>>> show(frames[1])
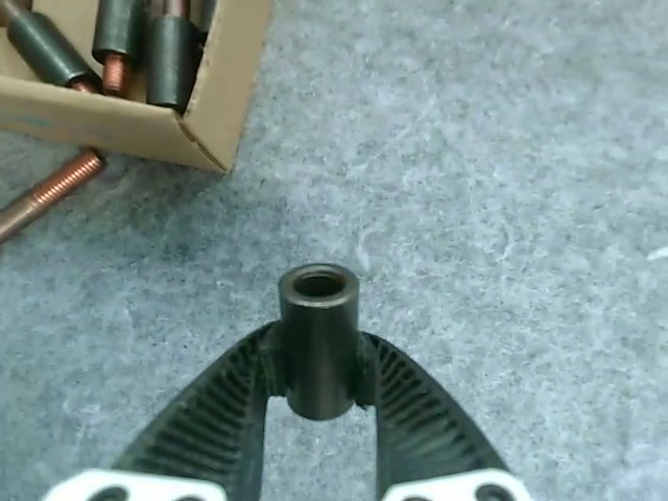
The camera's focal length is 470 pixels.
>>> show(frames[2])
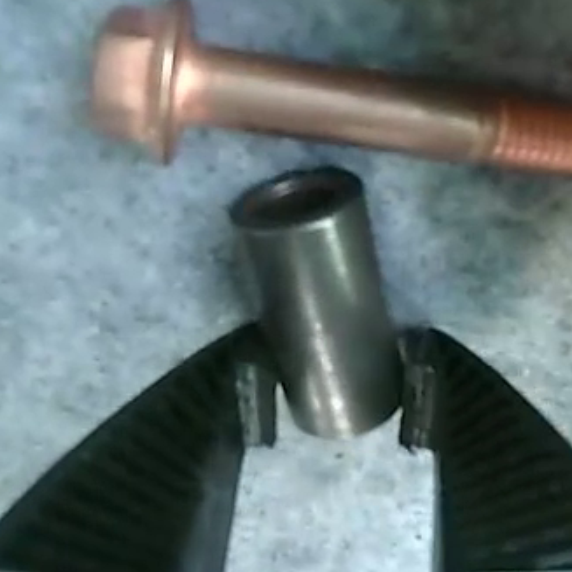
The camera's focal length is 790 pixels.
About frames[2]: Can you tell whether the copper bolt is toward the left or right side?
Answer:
right
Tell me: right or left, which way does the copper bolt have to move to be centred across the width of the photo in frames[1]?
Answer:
right
